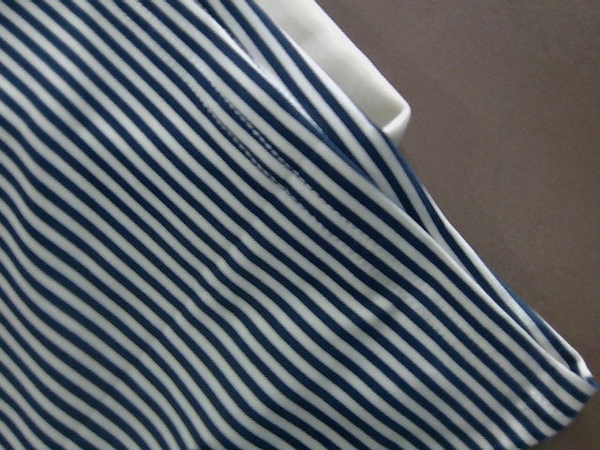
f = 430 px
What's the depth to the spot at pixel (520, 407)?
14.1 cm
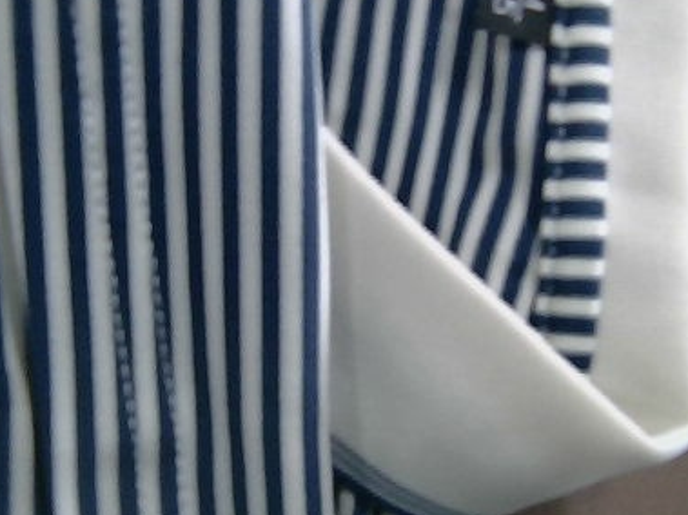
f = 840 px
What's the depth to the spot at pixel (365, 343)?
13.4 cm
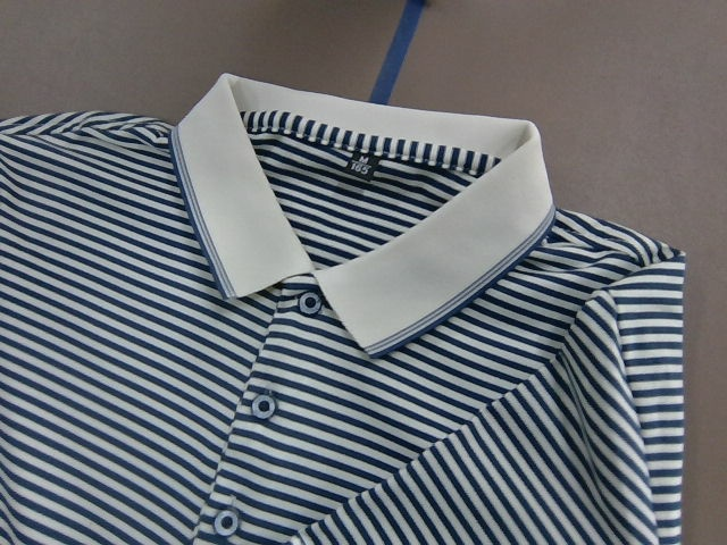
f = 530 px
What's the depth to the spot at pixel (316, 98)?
27.1 cm
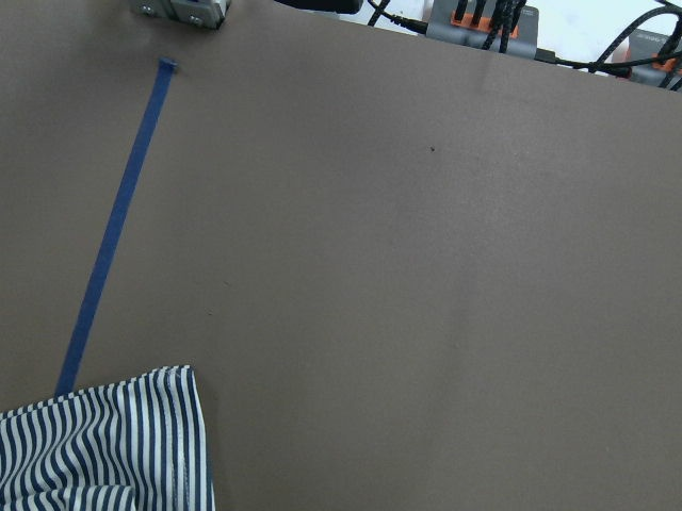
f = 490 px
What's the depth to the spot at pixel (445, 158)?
32.4 cm
